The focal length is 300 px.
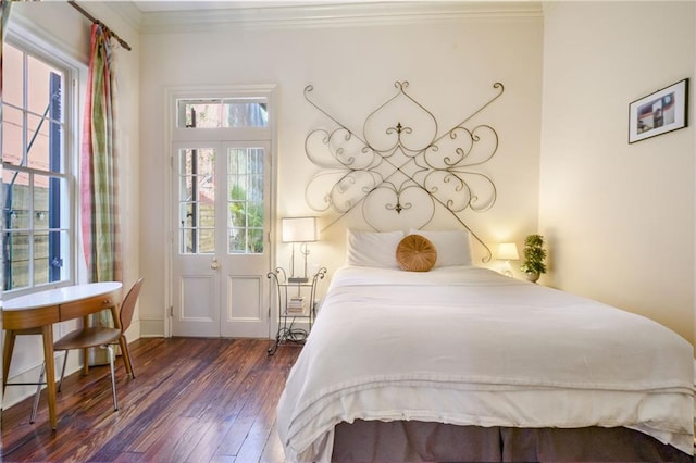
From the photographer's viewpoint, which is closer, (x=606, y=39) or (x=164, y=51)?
(x=606, y=39)

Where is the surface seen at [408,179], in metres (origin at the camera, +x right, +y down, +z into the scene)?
(0.63, -0.54, 3.19)

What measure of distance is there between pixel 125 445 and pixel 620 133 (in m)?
3.70

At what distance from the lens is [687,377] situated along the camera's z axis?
1185mm

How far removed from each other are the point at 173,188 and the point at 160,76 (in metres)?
1.19

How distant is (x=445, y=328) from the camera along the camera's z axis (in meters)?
1.29

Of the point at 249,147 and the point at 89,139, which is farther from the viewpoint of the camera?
the point at 249,147

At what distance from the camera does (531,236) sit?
9.80 ft

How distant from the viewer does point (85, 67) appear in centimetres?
254

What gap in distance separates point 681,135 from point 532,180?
1384mm

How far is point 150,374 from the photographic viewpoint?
2379 millimetres

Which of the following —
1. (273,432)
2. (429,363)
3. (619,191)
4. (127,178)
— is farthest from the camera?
(127,178)

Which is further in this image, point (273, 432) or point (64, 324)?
point (64, 324)

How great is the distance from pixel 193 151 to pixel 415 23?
2.67 metres

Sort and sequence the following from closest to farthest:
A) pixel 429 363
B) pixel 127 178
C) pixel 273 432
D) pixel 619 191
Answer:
pixel 429 363 → pixel 273 432 → pixel 619 191 → pixel 127 178

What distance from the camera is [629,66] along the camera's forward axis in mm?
2123

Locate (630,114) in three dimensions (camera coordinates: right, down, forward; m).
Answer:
(1.96, -0.81, 2.12)

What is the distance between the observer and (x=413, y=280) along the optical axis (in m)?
2.16

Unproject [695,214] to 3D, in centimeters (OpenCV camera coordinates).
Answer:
(191, -9, 168)

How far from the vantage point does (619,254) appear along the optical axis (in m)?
2.21

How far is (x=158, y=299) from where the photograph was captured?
322cm

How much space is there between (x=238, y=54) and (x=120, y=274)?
2442mm

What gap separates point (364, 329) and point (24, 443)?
76.4 inches
